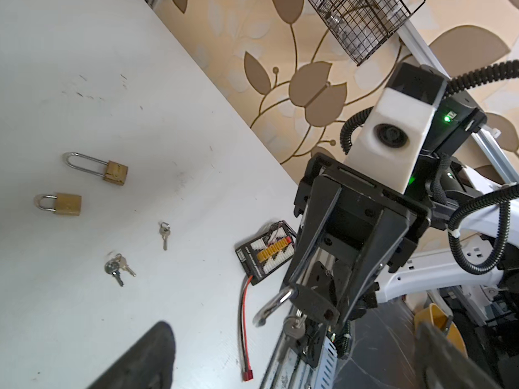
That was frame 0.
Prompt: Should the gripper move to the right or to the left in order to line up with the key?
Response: left

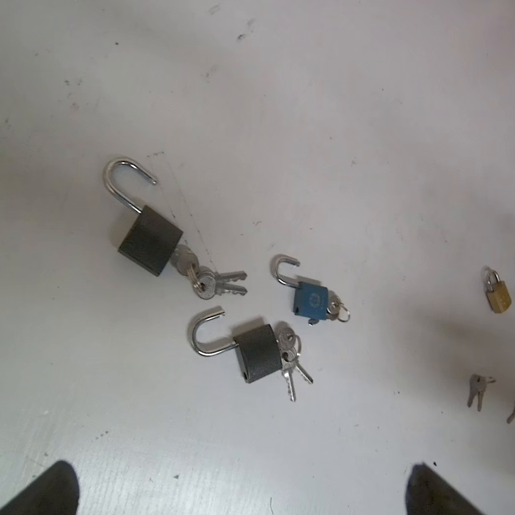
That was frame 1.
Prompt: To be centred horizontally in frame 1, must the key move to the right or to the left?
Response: left

